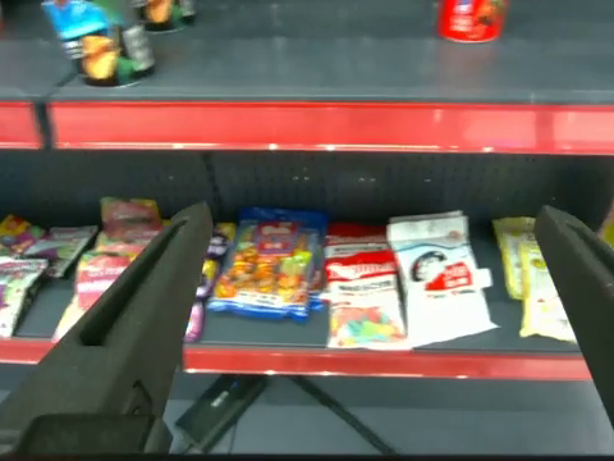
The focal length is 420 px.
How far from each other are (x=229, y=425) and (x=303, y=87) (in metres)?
0.824

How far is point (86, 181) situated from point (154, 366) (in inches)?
33.95

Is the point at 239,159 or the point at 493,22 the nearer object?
the point at 493,22

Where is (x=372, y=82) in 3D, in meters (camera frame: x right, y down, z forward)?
(0.059, -0.130, 0.367)

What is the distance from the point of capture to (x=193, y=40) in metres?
0.477

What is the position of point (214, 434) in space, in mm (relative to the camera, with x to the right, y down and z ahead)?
(-200, 445, 918)

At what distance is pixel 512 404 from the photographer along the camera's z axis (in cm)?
92.3

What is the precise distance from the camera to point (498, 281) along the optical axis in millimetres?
699

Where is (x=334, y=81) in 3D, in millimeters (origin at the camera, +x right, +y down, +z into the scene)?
(25, -133, 374)

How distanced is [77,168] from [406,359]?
0.697m

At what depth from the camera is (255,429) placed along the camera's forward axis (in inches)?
37.46

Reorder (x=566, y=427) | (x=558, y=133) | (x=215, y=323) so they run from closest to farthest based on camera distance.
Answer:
(x=558, y=133) → (x=215, y=323) → (x=566, y=427)

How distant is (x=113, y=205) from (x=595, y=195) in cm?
93.6

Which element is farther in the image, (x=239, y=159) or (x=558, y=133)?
(x=239, y=159)

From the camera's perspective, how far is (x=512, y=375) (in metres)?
0.628

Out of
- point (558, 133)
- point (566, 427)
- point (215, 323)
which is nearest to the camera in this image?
point (558, 133)

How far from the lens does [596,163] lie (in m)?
0.695

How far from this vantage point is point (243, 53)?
0.440 metres

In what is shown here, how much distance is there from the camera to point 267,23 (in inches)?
19.95

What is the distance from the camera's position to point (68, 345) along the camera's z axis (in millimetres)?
81

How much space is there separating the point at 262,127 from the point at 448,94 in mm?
159

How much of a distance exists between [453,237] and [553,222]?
629 mm

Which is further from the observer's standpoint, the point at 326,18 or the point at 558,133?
the point at 326,18
